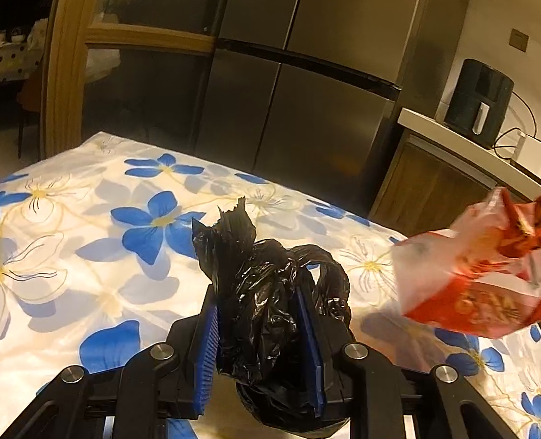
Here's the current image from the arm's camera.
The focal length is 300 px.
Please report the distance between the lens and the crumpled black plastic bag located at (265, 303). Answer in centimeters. ~10.0 cm
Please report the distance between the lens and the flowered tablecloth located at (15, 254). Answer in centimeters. ~16.8 cm
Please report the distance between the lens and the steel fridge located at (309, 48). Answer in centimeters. ~77.1 cm
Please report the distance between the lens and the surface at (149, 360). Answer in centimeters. ~6.7 cm
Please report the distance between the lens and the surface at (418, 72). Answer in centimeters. ~74.3 cm
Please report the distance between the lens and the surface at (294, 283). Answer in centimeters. ~10.7 cm
